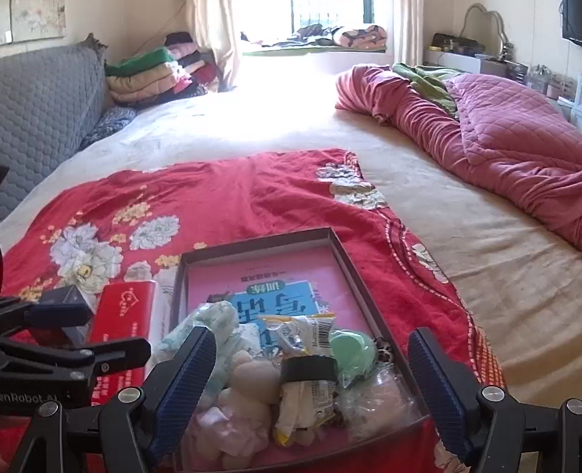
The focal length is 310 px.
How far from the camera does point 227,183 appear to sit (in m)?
0.675

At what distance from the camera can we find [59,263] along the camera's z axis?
492 mm

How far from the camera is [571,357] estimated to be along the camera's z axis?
243 mm

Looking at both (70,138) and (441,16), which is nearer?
(70,138)

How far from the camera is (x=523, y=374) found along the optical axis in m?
0.247

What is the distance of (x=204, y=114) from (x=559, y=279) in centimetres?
139.4

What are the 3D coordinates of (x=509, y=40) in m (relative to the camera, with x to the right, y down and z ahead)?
(1.877, -1.784, 1.818)

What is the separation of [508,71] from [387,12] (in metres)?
1.303

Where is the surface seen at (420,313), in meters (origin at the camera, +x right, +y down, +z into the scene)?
(0.151, 0.090, 0.335)

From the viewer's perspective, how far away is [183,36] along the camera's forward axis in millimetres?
2230

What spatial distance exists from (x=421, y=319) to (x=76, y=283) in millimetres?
531

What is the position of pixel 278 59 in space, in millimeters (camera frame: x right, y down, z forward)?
(-140, -1671, 2594)

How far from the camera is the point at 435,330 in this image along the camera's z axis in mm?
310

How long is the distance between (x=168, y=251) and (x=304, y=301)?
25.1 cm

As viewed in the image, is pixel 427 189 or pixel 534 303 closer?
pixel 534 303

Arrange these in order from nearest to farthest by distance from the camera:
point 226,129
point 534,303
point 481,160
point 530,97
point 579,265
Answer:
point 534,303
point 579,265
point 481,160
point 530,97
point 226,129

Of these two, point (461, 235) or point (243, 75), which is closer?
point (461, 235)

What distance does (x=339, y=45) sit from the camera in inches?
102.31

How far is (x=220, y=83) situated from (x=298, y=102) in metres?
1.460

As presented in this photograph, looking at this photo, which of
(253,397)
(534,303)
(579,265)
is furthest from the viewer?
(579,265)

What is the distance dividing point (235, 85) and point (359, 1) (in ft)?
6.626

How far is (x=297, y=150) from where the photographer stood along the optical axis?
80.7 cm

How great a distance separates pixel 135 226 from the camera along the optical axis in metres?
0.570
